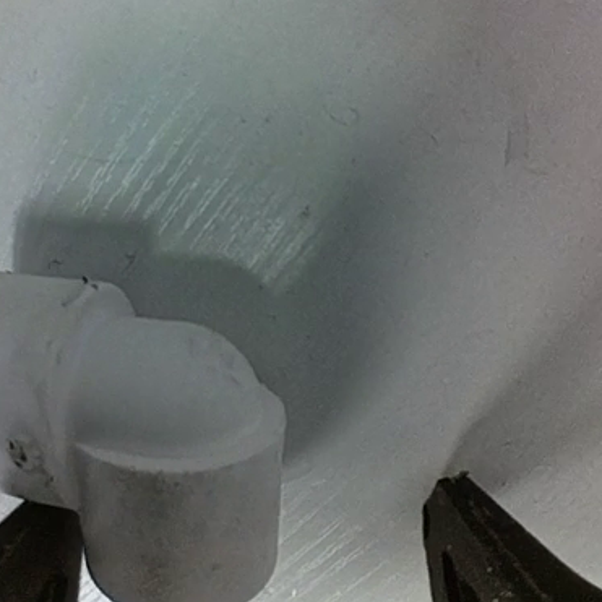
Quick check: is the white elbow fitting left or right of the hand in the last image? Left.
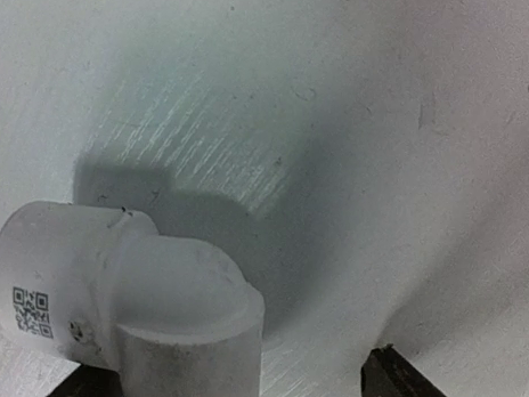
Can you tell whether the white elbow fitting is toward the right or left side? Left.
